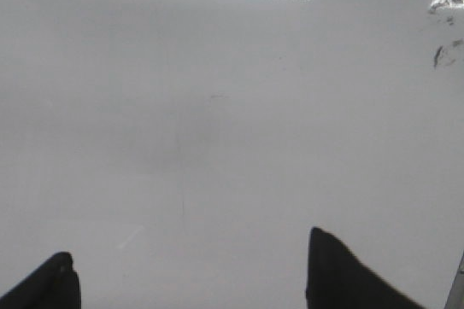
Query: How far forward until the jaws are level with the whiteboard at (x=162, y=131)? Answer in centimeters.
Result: Still 22 centimeters.
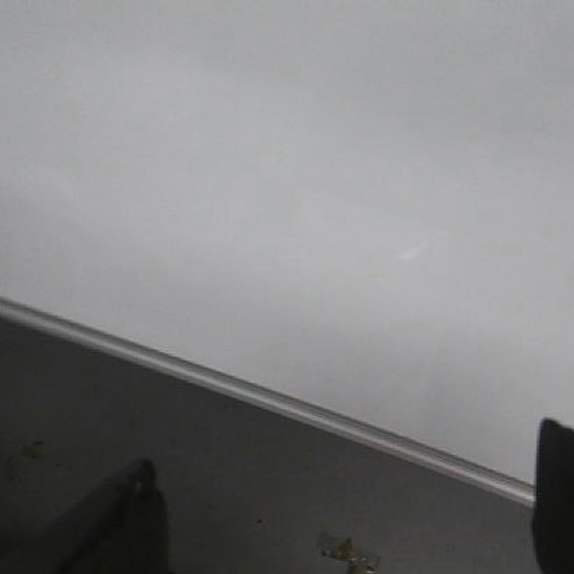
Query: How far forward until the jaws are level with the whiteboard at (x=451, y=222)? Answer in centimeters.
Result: Still 22 centimeters.
